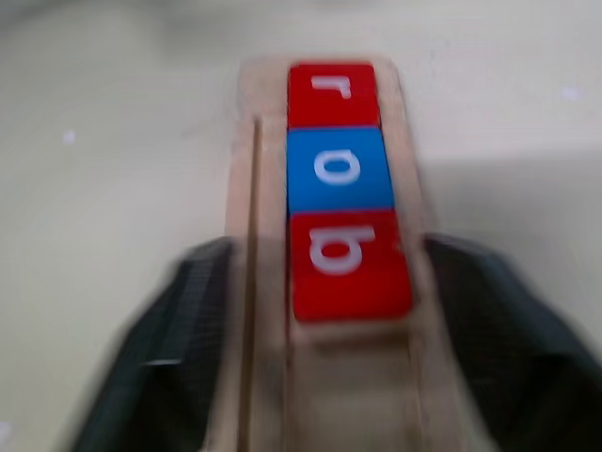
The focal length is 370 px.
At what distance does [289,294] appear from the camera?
0.340 feet

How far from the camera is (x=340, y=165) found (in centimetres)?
11.7

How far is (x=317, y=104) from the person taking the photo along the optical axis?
0.429ft

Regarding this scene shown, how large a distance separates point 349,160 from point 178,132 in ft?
0.210

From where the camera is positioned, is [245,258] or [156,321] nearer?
[156,321]

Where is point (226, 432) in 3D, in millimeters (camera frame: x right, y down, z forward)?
(-17, 49, 87)

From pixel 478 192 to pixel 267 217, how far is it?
69mm

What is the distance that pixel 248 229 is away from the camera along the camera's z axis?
11.4 centimetres

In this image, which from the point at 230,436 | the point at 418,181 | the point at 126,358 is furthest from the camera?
the point at 418,181

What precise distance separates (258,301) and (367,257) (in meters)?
0.033

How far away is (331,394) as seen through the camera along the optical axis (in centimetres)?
9.4

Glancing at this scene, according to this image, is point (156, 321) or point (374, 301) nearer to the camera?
point (156, 321)

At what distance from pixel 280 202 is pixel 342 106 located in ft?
0.139

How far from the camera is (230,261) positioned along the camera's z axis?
0.105 metres

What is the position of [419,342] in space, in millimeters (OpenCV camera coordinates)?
(32, 31, 97)

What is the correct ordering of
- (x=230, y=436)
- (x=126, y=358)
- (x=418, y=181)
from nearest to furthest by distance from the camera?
(x=126, y=358) → (x=230, y=436) → (x=418, y=181)

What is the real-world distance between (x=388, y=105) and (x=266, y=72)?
0.163 ft

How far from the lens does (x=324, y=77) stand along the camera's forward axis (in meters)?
0.137

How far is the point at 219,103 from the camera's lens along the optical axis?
0.141 meters

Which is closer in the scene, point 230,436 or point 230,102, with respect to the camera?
point 230,436

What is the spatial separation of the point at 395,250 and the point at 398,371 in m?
0.032

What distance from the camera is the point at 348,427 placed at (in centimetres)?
9.1

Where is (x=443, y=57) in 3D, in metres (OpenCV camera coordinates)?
(0.059, -0.067, 0.148)
